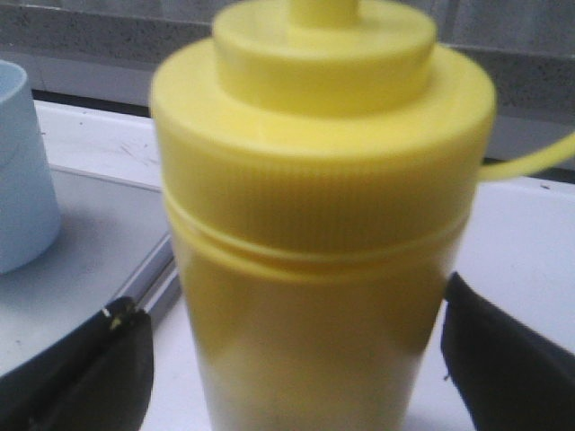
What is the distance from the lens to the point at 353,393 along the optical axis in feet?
0.336

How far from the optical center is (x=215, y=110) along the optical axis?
73 mm

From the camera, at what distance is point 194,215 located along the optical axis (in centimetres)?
7.6

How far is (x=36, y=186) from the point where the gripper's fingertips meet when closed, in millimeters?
152

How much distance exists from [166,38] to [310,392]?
351 mm

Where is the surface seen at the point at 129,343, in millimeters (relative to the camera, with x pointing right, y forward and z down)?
(-36, 103, 32)

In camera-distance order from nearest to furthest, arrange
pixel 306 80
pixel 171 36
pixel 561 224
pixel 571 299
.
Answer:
pixel 306 80 < pixel 571 299 < pixel 561 224 < pixel 171 36

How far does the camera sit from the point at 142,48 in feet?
1.287

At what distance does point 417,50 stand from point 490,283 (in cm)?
21.6

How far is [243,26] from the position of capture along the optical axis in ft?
0.251

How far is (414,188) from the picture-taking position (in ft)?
0.242

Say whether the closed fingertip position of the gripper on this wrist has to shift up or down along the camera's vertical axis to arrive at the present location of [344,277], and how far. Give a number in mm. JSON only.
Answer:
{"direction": "up", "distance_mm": 19}

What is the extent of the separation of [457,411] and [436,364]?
0.079ft

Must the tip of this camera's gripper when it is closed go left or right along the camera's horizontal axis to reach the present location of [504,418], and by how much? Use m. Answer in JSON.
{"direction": "right", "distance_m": 0.040}

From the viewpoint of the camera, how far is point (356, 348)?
0.091 m

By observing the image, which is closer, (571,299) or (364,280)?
(364,280)

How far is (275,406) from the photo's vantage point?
10.1 centimetres

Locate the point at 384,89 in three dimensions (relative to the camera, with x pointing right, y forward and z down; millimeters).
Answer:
(16, 73, -19)

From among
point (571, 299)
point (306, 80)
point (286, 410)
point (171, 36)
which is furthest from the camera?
point (171, 36)

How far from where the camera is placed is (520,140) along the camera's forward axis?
33.3 cm

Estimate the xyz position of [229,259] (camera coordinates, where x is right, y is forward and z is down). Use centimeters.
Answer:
(-1.0, 7.6, 0.9)

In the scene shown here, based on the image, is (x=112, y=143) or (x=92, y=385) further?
(x=112, y=143)

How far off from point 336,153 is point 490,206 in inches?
11.48

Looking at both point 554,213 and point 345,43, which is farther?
point 554,213

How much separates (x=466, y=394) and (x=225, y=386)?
5.6 cm

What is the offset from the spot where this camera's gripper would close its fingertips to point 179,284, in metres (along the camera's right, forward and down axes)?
(-0.063, 0.136, 0.013)

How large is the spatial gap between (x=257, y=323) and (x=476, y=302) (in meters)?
0.053
